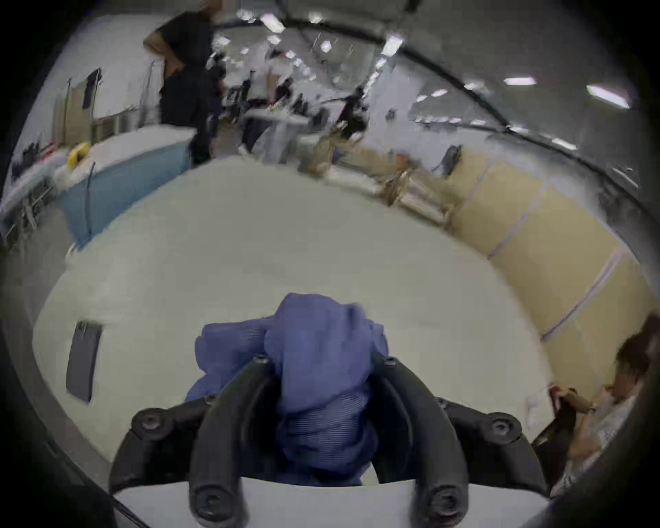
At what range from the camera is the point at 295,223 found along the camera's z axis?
0.654m

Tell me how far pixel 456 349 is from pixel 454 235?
7.439 ft

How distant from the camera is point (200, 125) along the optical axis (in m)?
0.861

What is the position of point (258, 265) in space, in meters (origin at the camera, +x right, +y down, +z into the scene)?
(-0.175, 0.001, 0.459)

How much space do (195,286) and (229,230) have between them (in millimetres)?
217

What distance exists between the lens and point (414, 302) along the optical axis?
0.555 m

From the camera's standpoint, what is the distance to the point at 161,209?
464mm

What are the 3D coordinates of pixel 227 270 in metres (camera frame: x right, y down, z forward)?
(-0.237, 0.012, 0.414)

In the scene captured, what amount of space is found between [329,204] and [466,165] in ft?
9.089

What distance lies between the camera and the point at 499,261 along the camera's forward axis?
1.427 meters

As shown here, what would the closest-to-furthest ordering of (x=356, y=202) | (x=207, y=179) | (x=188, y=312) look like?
(x=188, y=312)
(x=207, y=179)
(x=356, y=202)

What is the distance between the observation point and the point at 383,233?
33.17 inches

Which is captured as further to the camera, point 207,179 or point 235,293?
point 207,179

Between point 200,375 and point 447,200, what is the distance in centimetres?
159.7

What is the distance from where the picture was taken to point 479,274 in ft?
3.161

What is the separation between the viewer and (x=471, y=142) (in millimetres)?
2283

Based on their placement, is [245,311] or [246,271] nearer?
[245,311]

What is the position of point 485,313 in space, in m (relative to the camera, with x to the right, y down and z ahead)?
(0.677, 0.211, 0.663)

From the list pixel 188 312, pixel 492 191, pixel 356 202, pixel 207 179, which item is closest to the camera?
pixel 188 312

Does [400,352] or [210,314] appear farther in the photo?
[400,352]

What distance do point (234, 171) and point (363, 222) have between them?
2.289ft

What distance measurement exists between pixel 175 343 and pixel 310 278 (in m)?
0.338

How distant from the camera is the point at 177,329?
0.272m
